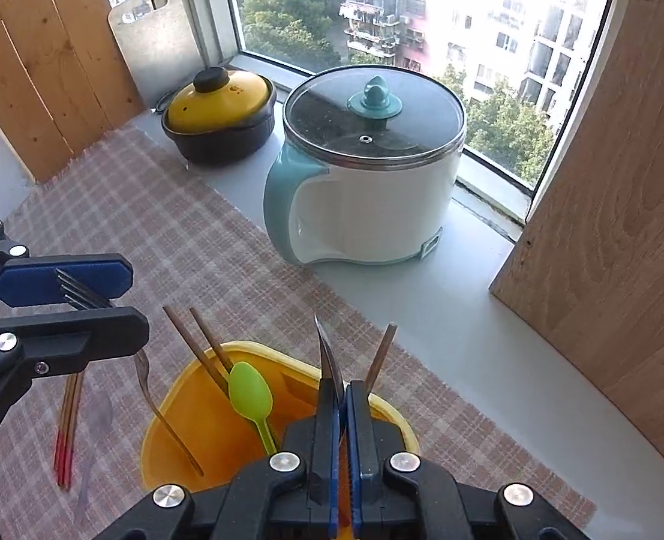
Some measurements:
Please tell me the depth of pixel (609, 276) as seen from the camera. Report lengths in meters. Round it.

0.25 meters

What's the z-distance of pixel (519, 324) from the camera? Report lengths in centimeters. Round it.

35 centimeters

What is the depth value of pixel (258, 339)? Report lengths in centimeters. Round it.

36 centimeters

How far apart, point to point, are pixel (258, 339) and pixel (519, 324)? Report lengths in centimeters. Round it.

27 centimeters

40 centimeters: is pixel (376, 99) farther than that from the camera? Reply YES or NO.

NO

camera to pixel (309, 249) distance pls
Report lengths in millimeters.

361 millimeters

